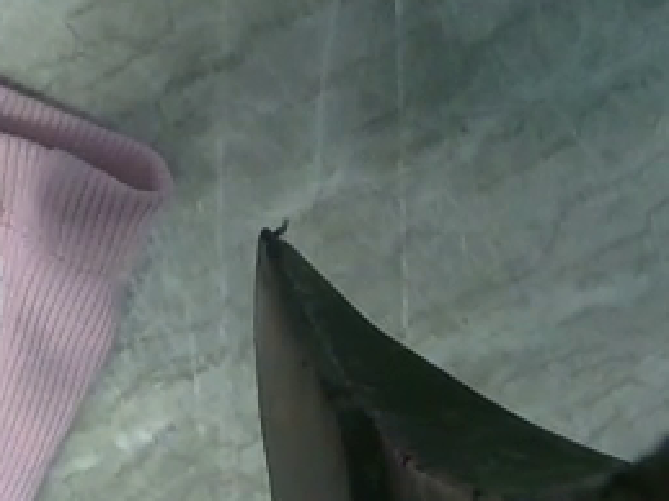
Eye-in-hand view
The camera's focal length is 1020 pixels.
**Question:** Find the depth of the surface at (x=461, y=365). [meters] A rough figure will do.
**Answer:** I'd say 0.20 meters.

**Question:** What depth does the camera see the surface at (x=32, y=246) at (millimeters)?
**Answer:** 176 millimeters, roughly.

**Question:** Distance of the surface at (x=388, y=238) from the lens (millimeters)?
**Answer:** Close to 184 millimeters.

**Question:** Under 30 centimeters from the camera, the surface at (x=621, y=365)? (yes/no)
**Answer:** Yes

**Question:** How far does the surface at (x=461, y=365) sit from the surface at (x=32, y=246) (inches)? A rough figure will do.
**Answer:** ~3 inches

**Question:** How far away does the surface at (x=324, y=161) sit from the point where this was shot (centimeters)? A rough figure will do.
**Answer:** Its depth is about 18 centimeters.

